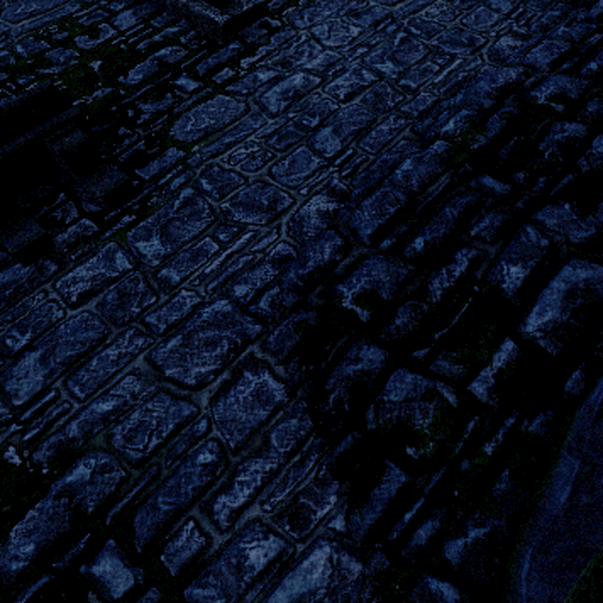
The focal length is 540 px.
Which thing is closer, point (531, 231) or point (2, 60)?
point (531, 231)

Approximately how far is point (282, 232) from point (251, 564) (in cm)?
272

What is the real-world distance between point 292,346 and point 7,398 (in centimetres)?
216

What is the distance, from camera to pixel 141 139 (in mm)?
5790

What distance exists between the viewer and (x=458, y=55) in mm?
6304

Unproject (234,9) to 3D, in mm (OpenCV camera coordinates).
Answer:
(-837, -3733, 6837)

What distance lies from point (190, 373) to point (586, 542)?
9.40 ft

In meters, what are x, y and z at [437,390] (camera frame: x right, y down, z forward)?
(0.97, 0.62, 3.79)

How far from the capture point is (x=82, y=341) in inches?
177

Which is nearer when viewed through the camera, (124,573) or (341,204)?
(124,573)

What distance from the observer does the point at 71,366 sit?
4.38 m

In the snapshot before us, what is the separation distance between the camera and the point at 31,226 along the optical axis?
16.1 ft

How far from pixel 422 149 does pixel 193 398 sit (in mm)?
3215

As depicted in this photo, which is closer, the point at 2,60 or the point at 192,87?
the point at 192,87

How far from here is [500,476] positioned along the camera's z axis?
11.2 ft

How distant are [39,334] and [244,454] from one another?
6.60 ft

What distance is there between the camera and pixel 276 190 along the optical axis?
5.27m

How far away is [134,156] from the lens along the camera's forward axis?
5.65 metres

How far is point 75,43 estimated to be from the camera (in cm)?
684

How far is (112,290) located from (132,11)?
452cm

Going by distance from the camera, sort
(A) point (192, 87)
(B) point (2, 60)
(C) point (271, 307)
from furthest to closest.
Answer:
(B) point (2, 60) → (A) point (192, 87) → (C) point (271, 307)

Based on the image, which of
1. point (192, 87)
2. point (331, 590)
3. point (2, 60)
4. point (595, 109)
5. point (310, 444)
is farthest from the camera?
point (2, 60)

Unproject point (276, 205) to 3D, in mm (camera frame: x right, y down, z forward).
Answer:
(-220, -919, 5163)
